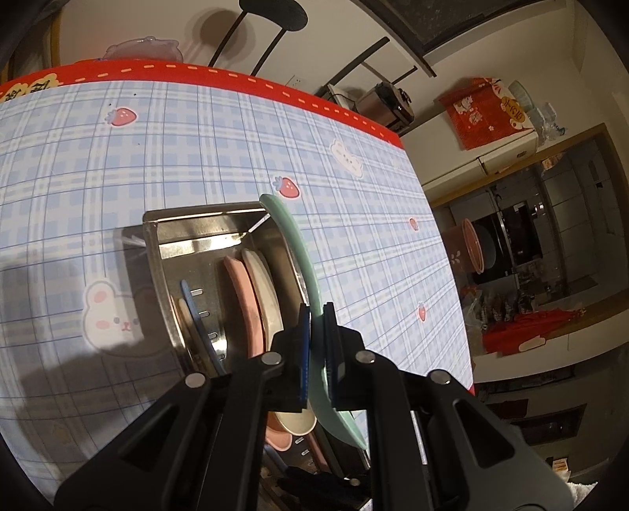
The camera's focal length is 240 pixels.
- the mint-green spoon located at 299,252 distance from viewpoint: 11.6cm
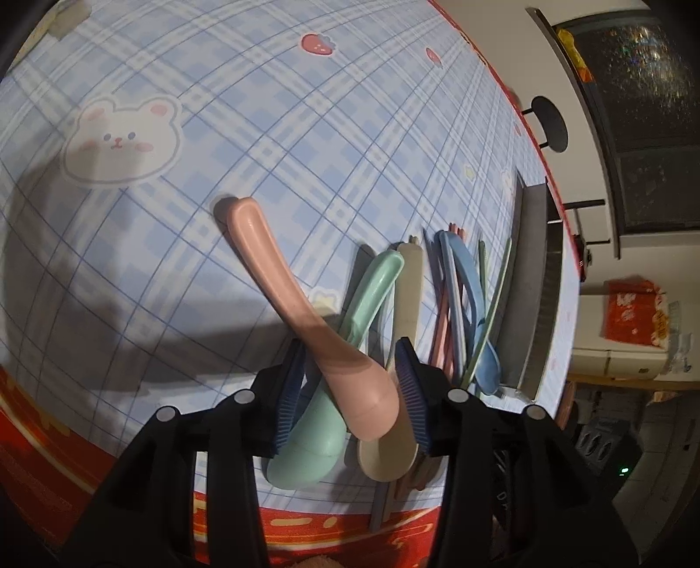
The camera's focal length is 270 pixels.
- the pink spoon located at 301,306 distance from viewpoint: 11.6cm
